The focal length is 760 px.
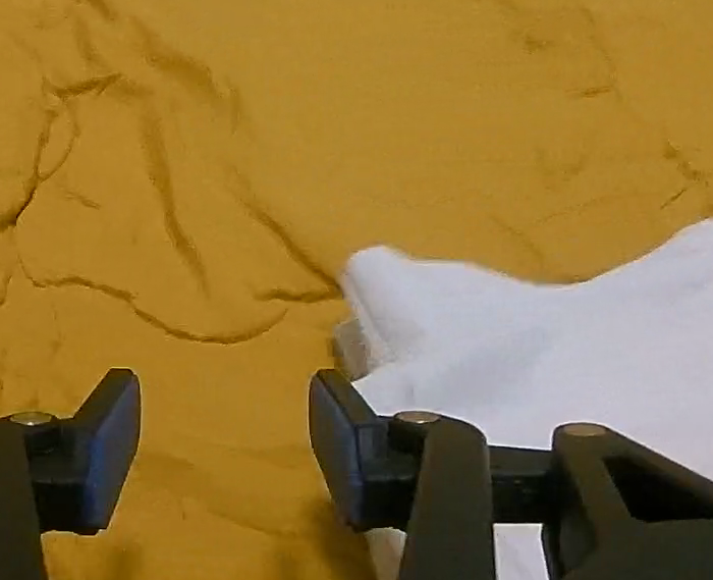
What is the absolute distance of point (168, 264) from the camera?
277 millimetres

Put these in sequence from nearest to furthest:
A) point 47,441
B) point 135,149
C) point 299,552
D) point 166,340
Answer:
point 47,441 → point 299,552 → point 166,340 → point 135,149

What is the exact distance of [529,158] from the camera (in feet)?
1.260

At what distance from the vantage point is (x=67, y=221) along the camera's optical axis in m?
0.277

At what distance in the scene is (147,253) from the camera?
0.279 m

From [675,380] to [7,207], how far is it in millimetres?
262

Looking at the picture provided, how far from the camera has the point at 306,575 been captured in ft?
0.681

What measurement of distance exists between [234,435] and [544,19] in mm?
386

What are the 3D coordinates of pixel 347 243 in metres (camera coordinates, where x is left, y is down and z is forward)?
(0.003, -0.019, 0.306)

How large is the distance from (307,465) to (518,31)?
14.00 inches

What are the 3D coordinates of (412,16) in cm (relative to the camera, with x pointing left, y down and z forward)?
(-3.9, -17.0, 45.6)

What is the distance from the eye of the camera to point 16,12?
366 mm

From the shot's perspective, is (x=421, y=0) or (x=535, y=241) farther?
(x=421, y=0)

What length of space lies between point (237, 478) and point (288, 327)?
64 millimetres

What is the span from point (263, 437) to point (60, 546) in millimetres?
72

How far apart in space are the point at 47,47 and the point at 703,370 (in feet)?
1.112

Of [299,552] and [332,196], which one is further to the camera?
[332,196]

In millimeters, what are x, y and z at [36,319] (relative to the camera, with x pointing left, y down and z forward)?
(109, 12, 246)

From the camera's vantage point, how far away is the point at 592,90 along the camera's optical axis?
17.58 inches

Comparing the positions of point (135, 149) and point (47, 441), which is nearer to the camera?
point (47, 441)

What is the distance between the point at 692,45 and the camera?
0.518m

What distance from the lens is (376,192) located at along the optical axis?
1.109 ft

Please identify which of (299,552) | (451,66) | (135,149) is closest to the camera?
(299,552)
